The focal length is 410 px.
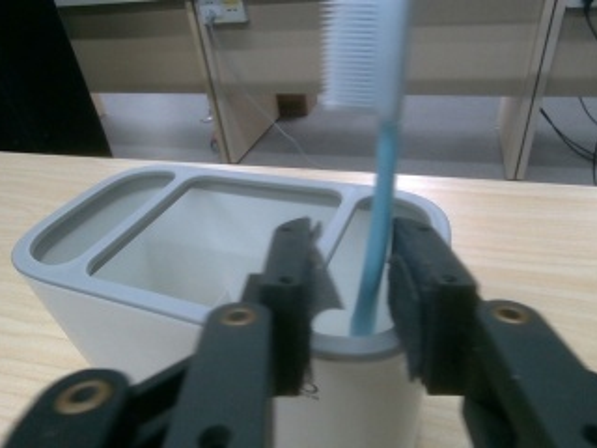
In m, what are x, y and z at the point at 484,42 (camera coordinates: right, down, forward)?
(0.547, -0.536, 1.165)

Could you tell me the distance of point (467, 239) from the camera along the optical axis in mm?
296

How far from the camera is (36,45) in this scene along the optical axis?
115.2 cm

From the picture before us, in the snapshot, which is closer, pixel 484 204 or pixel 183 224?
pixel 183 224

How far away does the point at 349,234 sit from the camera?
148mm

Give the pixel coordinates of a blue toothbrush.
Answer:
(379, 187)

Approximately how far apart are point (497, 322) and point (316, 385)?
1.75 inches

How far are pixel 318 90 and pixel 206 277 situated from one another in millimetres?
1322

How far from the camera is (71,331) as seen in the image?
0.150 m

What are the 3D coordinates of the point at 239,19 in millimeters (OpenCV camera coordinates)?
(-195, -685, 1363)

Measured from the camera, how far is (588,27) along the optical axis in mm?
1049

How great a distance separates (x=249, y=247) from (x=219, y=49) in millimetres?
1432

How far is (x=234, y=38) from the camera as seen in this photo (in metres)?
1.413

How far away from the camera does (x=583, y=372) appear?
2.09 inches

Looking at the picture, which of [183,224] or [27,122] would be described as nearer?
[183,224]

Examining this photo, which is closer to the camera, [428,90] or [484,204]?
[484,204]

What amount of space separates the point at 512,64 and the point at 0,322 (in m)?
1.345

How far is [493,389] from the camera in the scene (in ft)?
0.197
